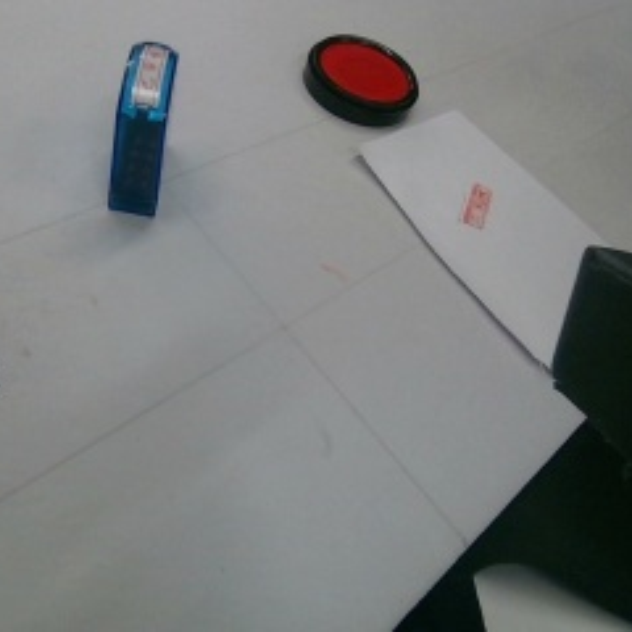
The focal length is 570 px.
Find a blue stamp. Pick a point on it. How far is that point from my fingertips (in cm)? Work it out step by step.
Where the fingertips would meet: pixel (259, 291), depth ≈ 10.8 cm
Blue stamp: pixel (143, 127), depth ≈ 21.7 cm
Ahead = object depth − fingertip depth = 21.7 − 10.8 = 10.9 cm
Right of the fingertips ≈ -3.9 cm
Down from the fingertips ≈ -6.7 cm
Distance = √(ahead² + right² + down²) = √(10.9² + (-3.9)² + (-6.7)²) = 13.4 cm
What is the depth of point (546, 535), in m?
0.234
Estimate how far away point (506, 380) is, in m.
0.250
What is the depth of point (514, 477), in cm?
22.5
